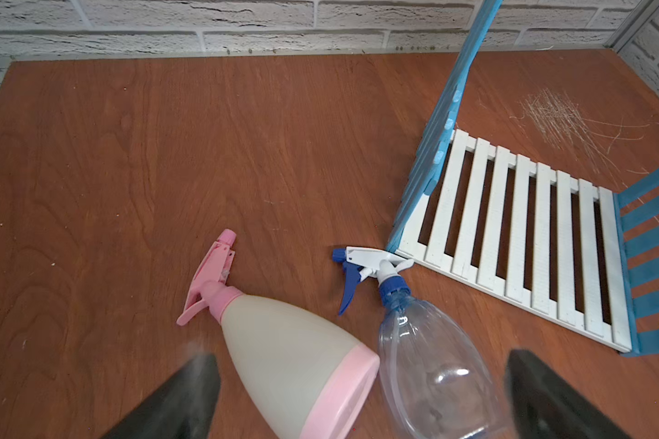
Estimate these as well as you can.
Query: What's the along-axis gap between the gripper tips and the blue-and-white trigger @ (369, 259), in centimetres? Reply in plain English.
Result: Counting only the direction the gripper points, the blue-and-white trigger @ (369, 259) is ahead of the jaw tips by 20.6 centimetres.
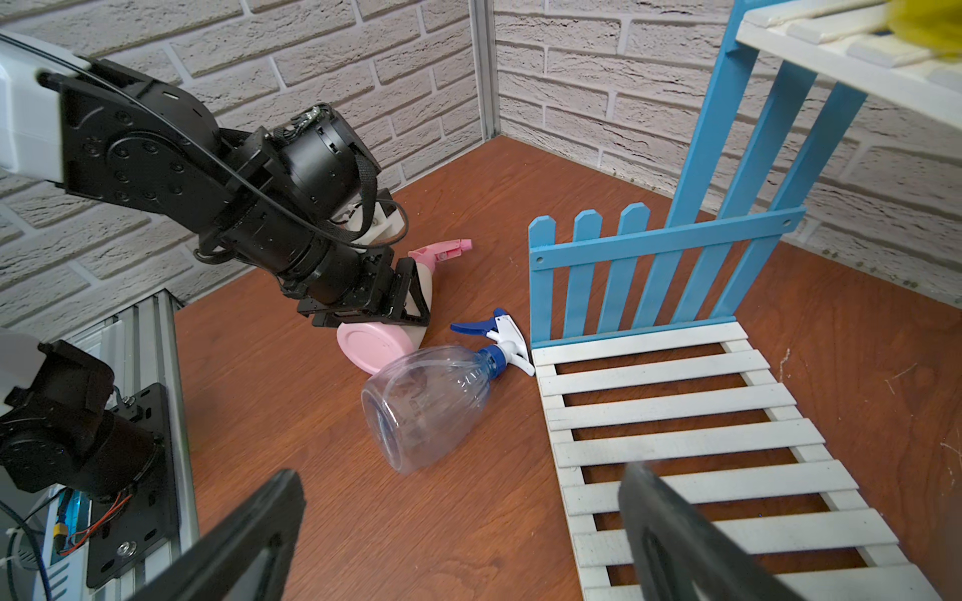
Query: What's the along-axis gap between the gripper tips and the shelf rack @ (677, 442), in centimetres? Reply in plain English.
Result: Counting only the direction the gripper points, the shelf rack @ (677, 442) is ahead of the jaw tips by 15.2 centimetres.
